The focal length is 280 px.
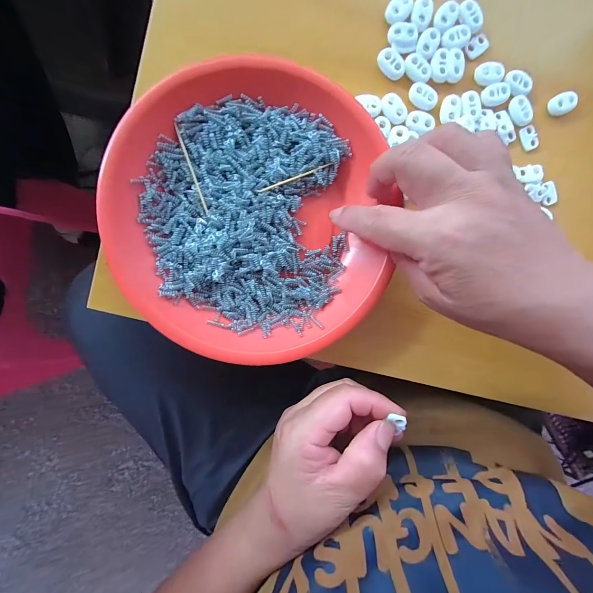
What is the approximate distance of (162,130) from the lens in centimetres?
18.3

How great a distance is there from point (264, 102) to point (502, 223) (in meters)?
0.17

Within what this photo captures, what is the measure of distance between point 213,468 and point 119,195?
10.20 inches

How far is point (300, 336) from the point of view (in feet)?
0.66

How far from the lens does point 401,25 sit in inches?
8.00

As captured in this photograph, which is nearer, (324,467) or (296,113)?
(324,467)

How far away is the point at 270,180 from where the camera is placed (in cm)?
19.7

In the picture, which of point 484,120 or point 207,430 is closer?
point 484,120

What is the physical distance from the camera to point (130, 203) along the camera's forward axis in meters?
0.18

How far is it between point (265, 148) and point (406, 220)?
0.364 ft

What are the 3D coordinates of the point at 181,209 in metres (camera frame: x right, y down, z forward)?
(-0.080, -0.061, 0.195)

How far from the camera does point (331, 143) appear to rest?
7.75 inches

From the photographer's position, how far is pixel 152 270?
189 millimetres

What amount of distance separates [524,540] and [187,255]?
10.41 inches

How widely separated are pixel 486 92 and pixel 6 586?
4.772 ft

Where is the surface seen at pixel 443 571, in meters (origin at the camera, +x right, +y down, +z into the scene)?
(0.077, 0.145, 0.148)

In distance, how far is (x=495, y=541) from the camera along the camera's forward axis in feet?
0.51

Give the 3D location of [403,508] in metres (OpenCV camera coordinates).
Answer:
(0.067, 0.134, 0.178)

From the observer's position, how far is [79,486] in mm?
771

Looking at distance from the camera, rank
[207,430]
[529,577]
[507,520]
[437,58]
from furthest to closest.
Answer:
[207,430] → [437,58] → [507,520] → [529,577]

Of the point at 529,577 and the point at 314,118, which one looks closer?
the point at 529,577

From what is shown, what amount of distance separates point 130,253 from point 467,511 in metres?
0.26

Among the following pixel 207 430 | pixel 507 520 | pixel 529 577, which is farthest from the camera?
pixel 207 430
